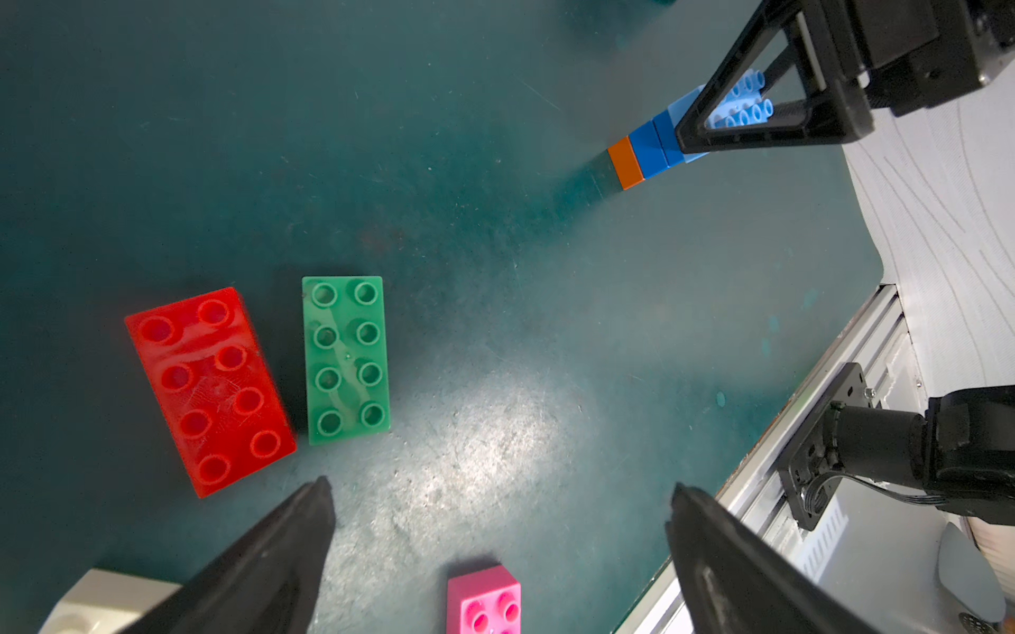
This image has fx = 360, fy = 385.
Q: How long do you think the red brick at column 211, row 389 is?
Options: 0.062 metres | 0.247 metres | 0.124 metres
A: 0.062 metres
Q: Please tell me the depth of the white brick at column 105, row 600 as seen from the camera.
Options: 0.112 metres | 0.242 metres | 0.052 metres | 0.523 metres
A: 0.112 metres
Q: If you measured from the camera, would the pink brick at column 483, row 600 or the red brick at column 211, row 389 be closer?
Options: the red brick | the pink brick
A: the red brick
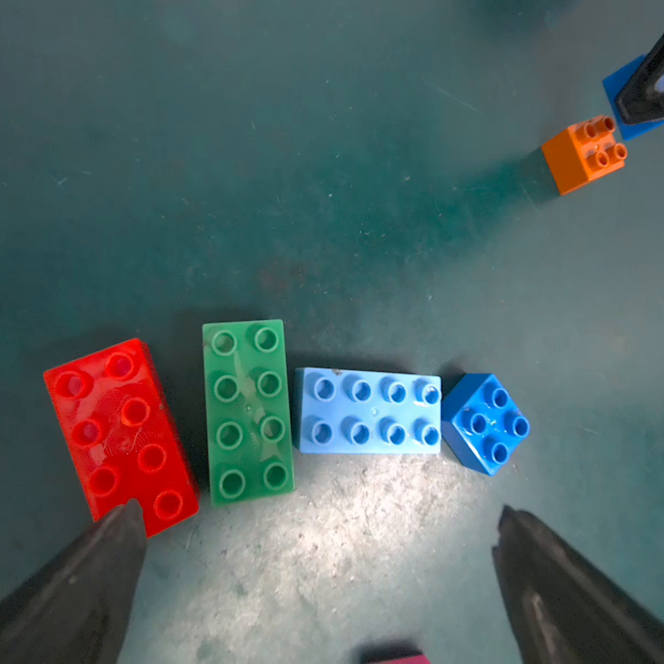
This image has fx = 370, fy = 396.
Q: Please tell me the depth of the dark blue square brick at column 485, row 422 as seen from the camera.
Options: 0.366 metres | 0.244 metres | 0.109 metres | 0.163 metres
A: 0.163 metres
Q: If you measured from the camera, would the light blue brick at column 369, row 410 or the red brick at column 120, row 434 be closer?
Options: the red brick | the light blue brick
A: the red brick
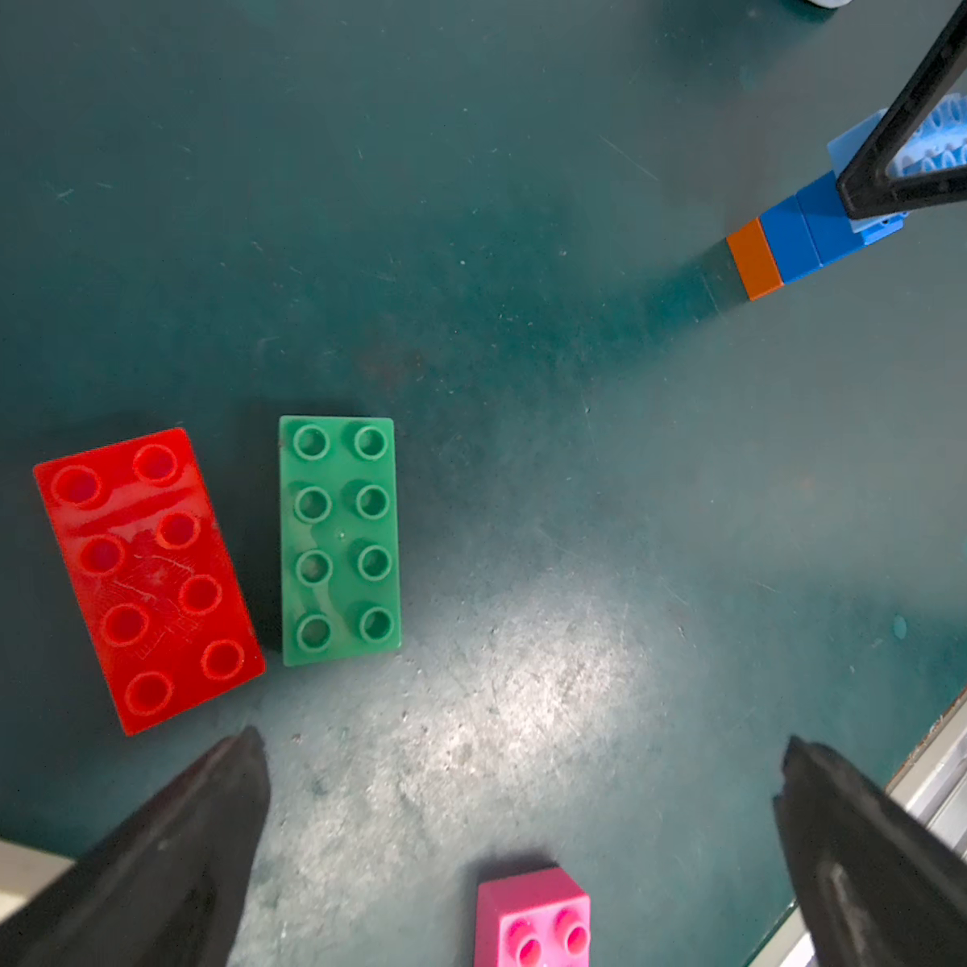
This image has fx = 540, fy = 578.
Q: Please tell me the depth of the pink brick at column 533, row 915 as seen from the camera.
Options: 0.161 metres | 0.304 metres
A: 0.161 metres
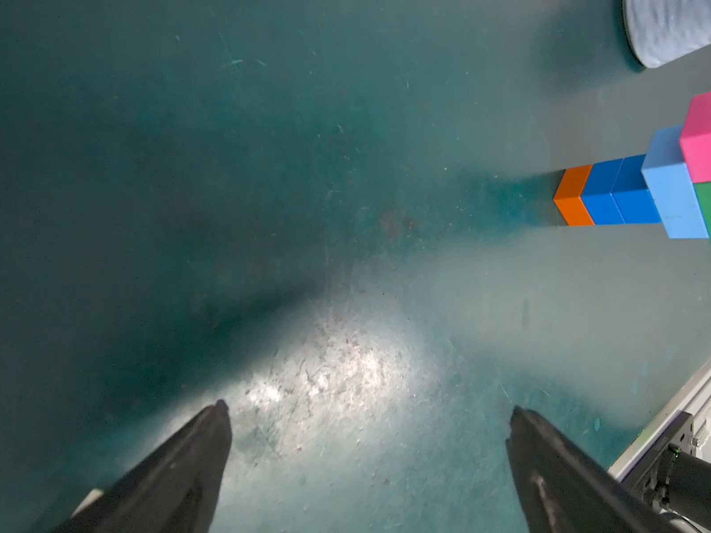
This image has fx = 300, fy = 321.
Q: Please tell me the depth of the pale blue mug as seen from the camera.
Options: 0.166 metres | 0.248 metres
A: 0.248 metres
